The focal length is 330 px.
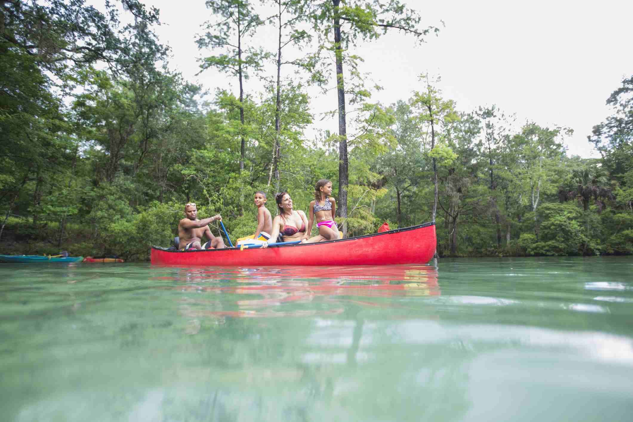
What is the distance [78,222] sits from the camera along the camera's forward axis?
56.9 ft

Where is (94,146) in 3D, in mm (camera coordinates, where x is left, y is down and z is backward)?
(12755, -3729, -18859)

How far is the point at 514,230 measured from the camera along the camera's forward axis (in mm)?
27922

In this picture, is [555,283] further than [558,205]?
No

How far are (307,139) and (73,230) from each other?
46.6ft

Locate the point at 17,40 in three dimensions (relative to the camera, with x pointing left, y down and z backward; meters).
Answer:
(7.86, -4.48, -8.62)

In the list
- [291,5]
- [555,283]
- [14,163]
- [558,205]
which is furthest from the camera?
[558,205]

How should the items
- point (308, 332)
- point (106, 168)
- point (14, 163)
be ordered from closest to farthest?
point (308, 332)
point (14, 163)
point (106, 168)

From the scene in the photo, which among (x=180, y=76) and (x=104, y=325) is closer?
(x=104, y=325)

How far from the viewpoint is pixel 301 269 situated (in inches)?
180

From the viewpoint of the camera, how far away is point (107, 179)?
18.2m

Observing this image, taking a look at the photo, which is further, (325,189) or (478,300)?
(325,189)

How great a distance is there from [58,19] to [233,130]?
6.01m

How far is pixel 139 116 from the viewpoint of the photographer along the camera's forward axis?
18.7 m

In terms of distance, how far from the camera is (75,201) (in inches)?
588

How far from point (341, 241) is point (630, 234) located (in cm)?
2570

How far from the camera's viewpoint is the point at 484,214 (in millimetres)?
26750

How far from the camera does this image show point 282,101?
1455cm

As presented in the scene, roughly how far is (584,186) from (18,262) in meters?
33.3

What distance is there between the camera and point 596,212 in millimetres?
24766

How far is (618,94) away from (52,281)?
39398mm

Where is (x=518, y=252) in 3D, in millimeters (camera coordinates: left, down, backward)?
(-15305, 3113, -24906)

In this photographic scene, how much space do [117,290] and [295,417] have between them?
2.01 metres
